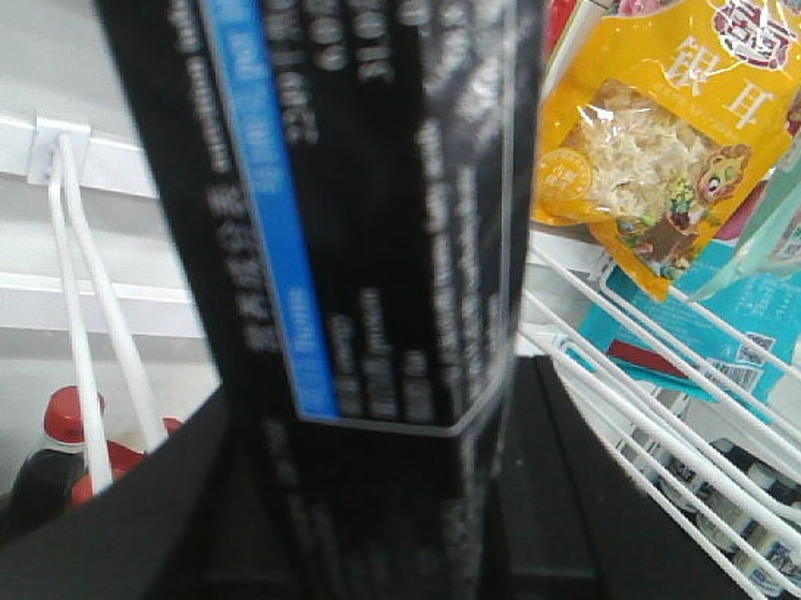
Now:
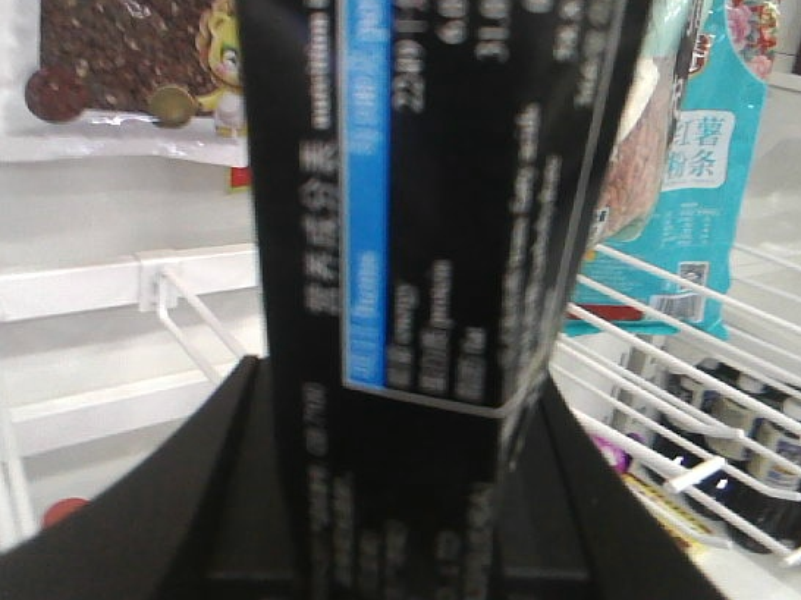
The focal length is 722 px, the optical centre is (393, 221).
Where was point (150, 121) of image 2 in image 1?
hidden
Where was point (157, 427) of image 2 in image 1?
[185, 343]
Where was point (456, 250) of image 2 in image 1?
moved
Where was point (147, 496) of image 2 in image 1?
on the gripper
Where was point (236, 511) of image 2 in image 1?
on the gripper
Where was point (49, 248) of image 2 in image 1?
hidden
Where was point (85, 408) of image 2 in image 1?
[127, 301]
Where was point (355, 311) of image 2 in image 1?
moved
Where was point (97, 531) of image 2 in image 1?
on the gripper
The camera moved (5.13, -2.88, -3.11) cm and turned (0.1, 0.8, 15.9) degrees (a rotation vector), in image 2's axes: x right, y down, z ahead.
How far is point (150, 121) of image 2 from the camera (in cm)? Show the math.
Match in image 1: hidden, so can't triangulate
Depth ≈ 36.9 cm
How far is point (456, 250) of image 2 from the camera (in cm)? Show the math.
Match in image 1: it moved, so can't triangulate
Depth ≈ 5.8 cm
